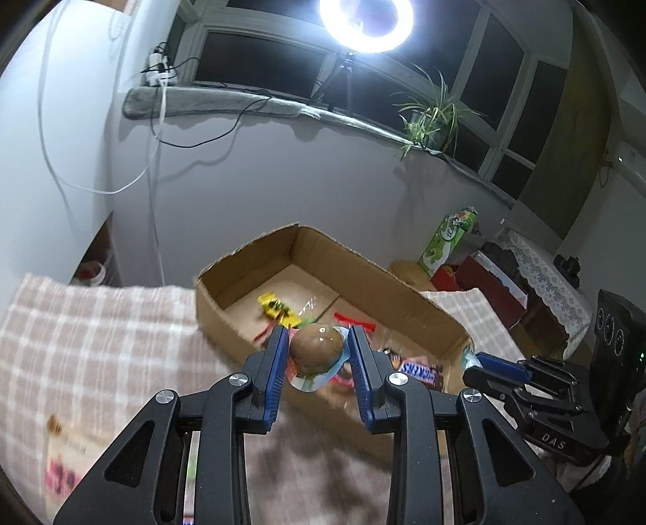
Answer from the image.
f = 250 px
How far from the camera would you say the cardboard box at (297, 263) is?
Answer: about 33.4 centimeters
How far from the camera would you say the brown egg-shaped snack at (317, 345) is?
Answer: about 11.1 centimeters
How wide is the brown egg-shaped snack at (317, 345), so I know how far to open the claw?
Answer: about 2.4 centimeters
